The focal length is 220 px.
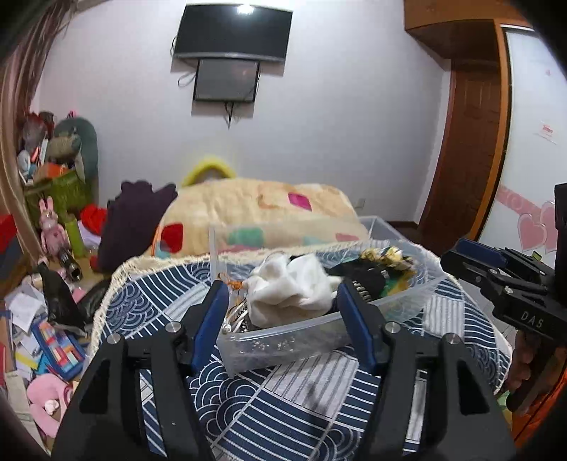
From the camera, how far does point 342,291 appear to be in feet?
0.355

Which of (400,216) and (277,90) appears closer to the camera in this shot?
(277,90)

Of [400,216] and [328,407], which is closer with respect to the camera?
[328,407]

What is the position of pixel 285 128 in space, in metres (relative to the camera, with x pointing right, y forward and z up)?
(0.007, 1.407, 0.700)

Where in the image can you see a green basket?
(56, 184)

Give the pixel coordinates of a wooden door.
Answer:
(471,149)

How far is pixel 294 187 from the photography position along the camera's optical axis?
0.859 metres

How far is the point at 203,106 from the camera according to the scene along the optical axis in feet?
3.886

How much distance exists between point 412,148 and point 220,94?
1746 mm

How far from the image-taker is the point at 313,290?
169 mm

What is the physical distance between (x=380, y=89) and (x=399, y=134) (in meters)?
0.451

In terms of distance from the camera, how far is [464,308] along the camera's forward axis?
228mm

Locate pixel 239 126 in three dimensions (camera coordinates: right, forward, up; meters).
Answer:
(-0.295, 1.319, 0.687)

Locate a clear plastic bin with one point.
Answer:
[284, 340]

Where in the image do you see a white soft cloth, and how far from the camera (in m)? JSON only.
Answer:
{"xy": [294, 287], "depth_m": 0.154}

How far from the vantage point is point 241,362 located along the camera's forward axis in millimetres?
159

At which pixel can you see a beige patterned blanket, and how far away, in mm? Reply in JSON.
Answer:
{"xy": [262, 209], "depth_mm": 680}

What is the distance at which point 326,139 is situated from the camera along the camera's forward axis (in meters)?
1.517

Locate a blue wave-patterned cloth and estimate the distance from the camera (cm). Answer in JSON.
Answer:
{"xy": [269, 411], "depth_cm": 14.1}

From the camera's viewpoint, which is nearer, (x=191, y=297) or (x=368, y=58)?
(x=191, y=297)

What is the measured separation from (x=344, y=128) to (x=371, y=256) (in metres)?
1.542

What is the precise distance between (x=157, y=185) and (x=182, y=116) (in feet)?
1.680

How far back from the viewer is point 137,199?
606 mm
